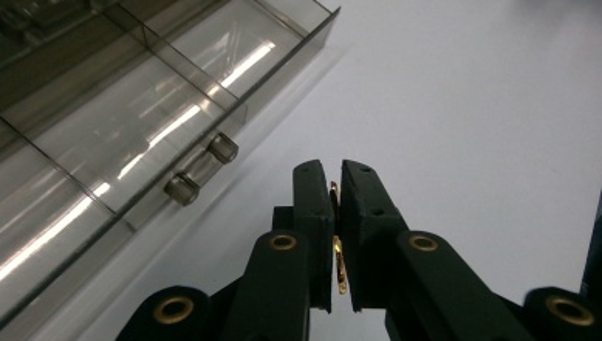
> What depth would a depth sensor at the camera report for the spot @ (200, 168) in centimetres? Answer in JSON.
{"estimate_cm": 14.5}
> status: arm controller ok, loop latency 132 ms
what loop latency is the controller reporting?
The controller is reporting a loop latency of 132 ms.
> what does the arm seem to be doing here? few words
Holding a small gold item near a clear container
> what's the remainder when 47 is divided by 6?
The remainder is 5.
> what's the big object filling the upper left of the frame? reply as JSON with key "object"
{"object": "clear compartmented plastic container"}
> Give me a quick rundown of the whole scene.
A black gripper with brass-coloured ring fittings reaches in from the bottom, with a small shiny gold item between its jaws. A clear, compartmented plastic container with two metallic knobs on its side sits at the upper left. The surface underneath is plain and whitish.
